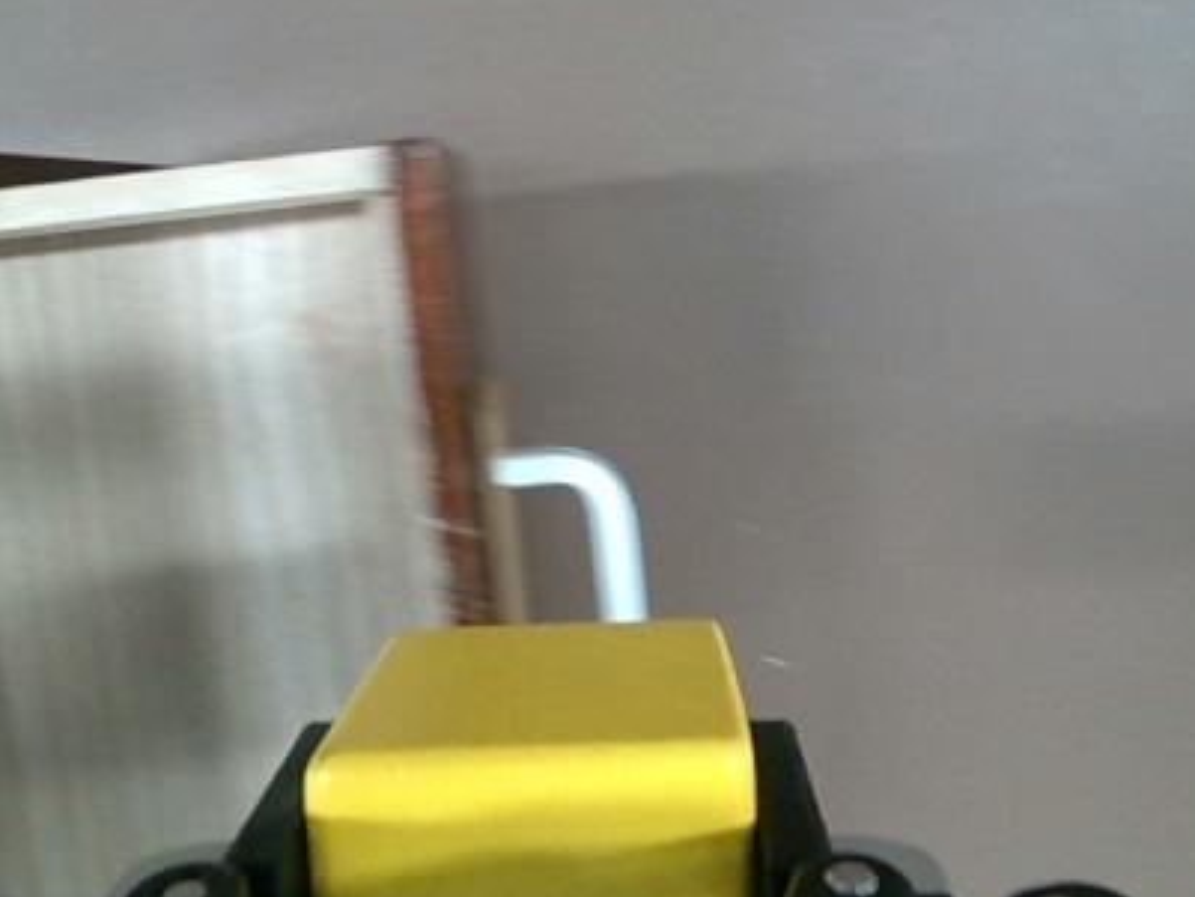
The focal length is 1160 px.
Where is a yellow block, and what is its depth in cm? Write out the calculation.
Position in the image: (528, 791)
Endpoints: (311, 844), (749, 844)
Size in pixels = 749 − 311 = 438 px
Real size ≈ 4.8 cm
Depth = focal length × real size ÷ size in pixels = 1160 × 4.8 ÷ 438 = 12.7 cm
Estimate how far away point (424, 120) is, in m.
0.42
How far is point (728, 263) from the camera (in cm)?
42.5
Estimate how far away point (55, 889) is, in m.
0.32
